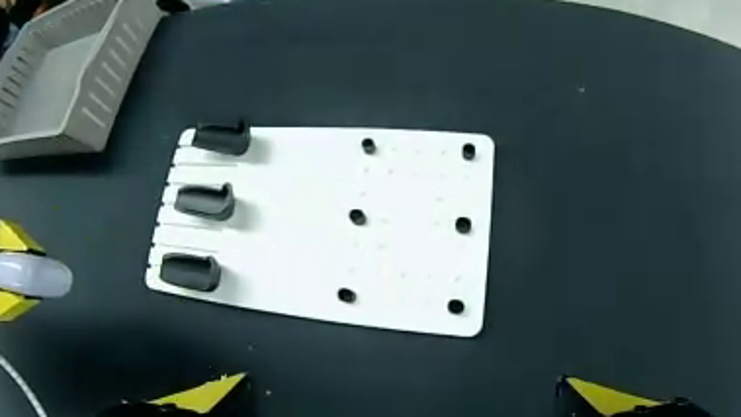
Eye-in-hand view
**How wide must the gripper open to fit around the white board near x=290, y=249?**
It's about 6.1 in across.

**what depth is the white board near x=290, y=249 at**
12.6 in, roughly.

